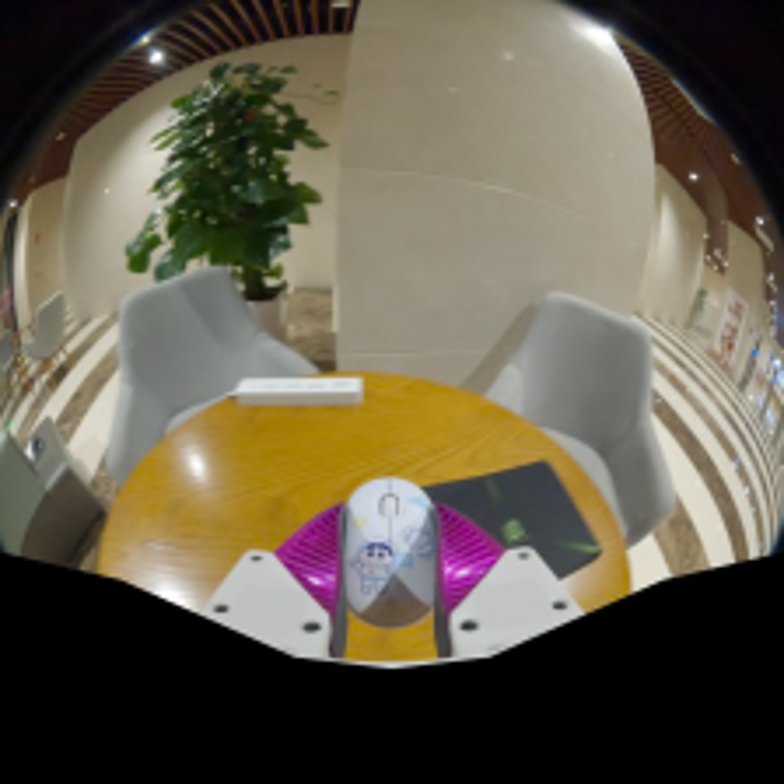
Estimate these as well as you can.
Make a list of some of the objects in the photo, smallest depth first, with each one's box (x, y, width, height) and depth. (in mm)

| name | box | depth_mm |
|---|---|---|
| black mouse pad | [424, 462, 178, 116] | 389 |
| white power strip | [231, 378, 133, 28] | 521 |
| gray chair | [105, 270, 213, 213] | 899 |
| gray chair | [486, 290, 190, 256] | 902 |

